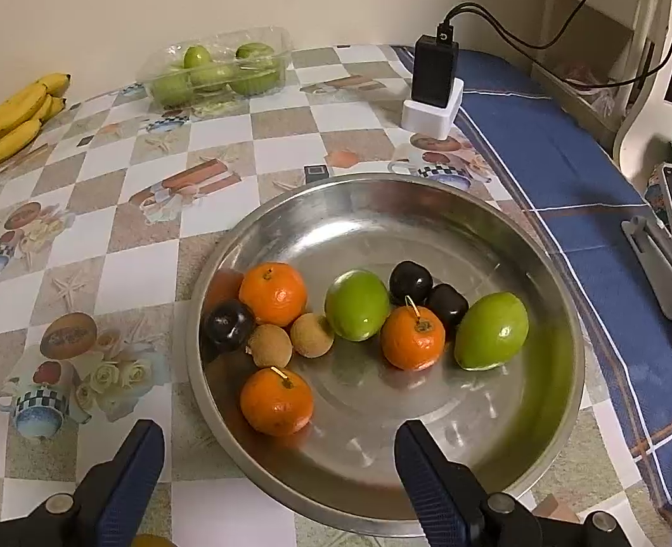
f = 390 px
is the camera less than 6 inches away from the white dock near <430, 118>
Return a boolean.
false

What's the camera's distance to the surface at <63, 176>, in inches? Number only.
14.2

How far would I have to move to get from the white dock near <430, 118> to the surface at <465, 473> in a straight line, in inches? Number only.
14.1

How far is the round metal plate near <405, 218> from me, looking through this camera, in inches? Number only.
11.5

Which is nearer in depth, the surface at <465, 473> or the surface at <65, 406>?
surface at <465, 473>

